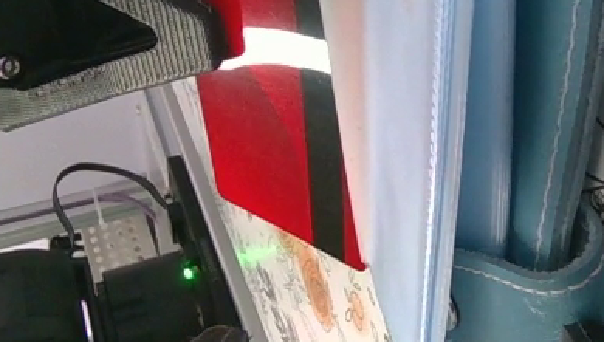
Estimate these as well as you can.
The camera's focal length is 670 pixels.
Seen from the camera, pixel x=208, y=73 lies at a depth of 6.4 inches.
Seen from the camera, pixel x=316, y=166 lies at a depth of 5.8 inches.
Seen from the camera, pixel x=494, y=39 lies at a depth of 3.3 inches.
